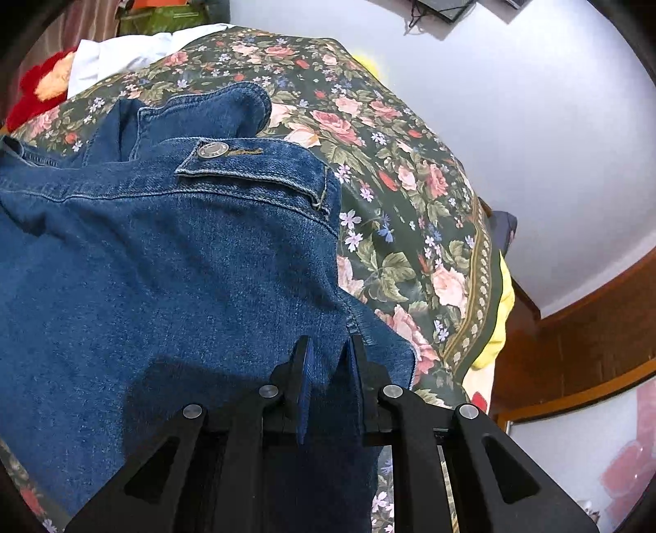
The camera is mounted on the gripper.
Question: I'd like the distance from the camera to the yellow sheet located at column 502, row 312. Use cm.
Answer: 29.7 cm.

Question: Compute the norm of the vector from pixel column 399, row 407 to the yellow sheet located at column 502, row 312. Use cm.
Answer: 32.1 cm.

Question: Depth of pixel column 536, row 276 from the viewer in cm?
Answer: 138.8 cm.

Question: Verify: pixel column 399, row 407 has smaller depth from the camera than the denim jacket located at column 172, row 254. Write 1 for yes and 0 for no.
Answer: 1

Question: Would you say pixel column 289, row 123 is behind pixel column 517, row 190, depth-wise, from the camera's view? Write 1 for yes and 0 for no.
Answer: 0

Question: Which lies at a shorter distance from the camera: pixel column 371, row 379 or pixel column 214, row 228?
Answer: Pixel column 371, row 379.

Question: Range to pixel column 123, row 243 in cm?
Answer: 10.2 cm.

